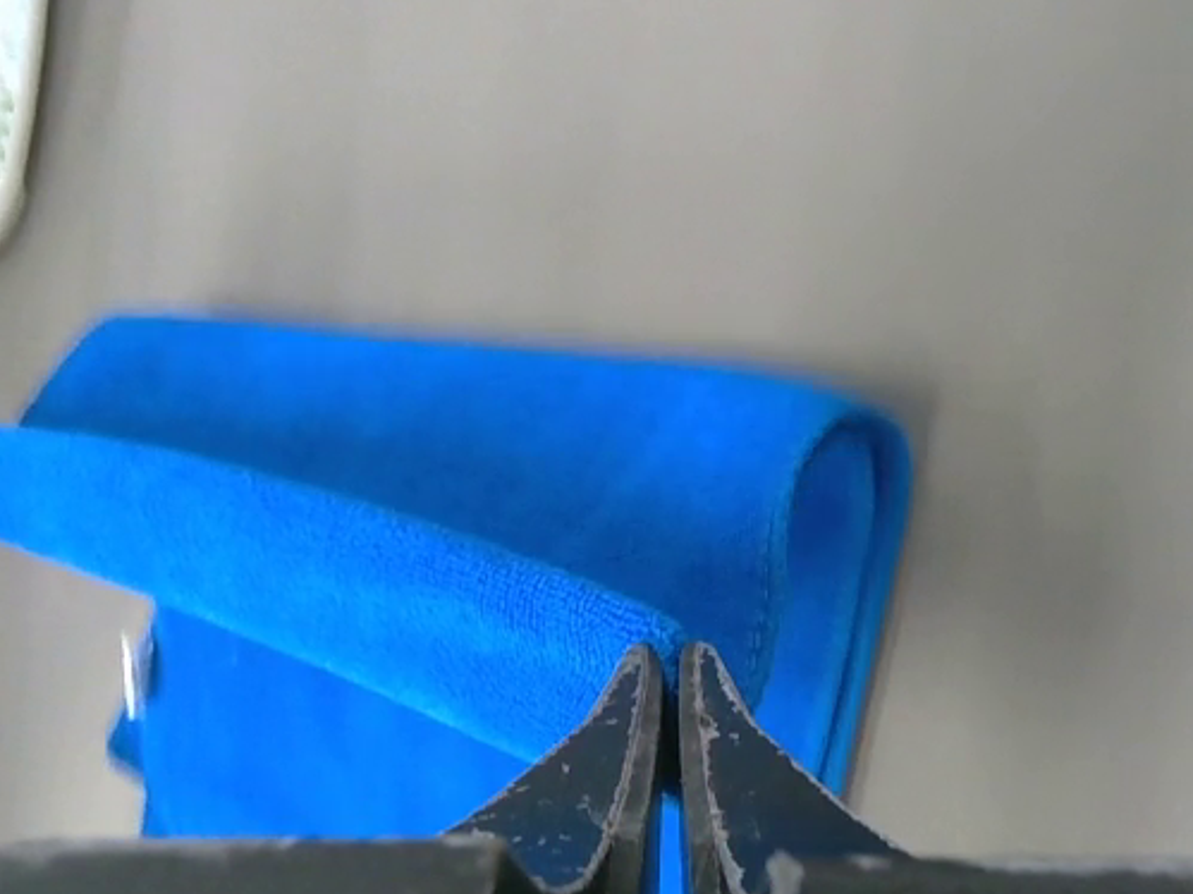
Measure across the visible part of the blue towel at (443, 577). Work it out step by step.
True size ~ 19.6 cm
Opposite edges: (103, 577), (890, 577)
Size in pixels = 890 - 103 = 787 px
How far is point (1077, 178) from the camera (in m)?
0.20
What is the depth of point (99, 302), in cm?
40.6
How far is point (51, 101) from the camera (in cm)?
42.9
